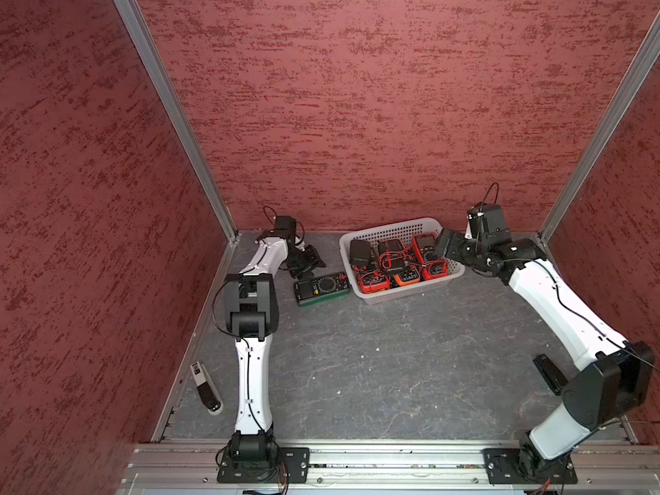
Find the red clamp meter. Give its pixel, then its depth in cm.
(434, 264), 101.7 cm
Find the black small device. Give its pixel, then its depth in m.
(359, 252), 1.061 m
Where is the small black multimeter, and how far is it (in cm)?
(392, 254), 96.9 cm
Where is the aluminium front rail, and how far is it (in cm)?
(330, 463), 76.9 cm
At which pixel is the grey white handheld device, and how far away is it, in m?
(213, 402), 0.797 m
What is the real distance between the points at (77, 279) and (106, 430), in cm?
32.7
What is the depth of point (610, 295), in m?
0.933
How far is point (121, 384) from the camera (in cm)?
72.5
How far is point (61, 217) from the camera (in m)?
0.586
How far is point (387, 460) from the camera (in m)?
0.777
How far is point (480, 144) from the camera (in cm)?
98.9
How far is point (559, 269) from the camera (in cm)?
118.9
